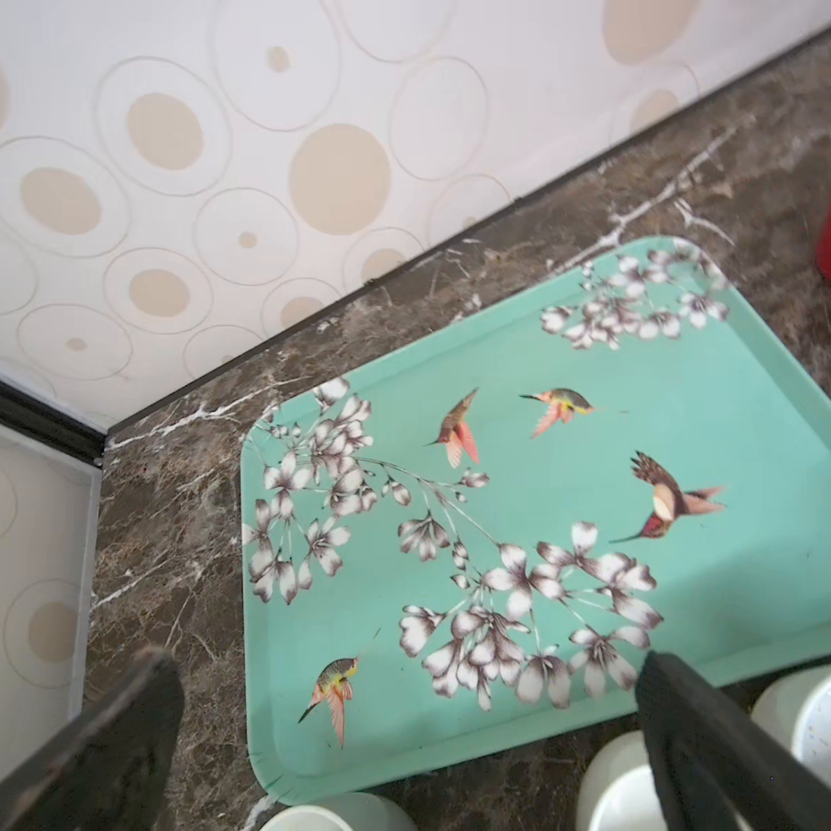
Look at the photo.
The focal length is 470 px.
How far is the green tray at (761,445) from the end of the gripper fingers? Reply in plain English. Right now, the green tray at (761,445) is 32.7 cm from the gripper tips.
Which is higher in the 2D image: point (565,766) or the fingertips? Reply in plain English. The fingertips are higher in the 2D image.
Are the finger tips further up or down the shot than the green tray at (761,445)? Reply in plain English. The finger tips are further down in the shot.
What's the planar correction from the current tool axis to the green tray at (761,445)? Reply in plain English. In the tool frame, pointing the fingers straight at the green tray at (761,445) calls for a shift of 24.1 cm to the right and 7.0 cm down.
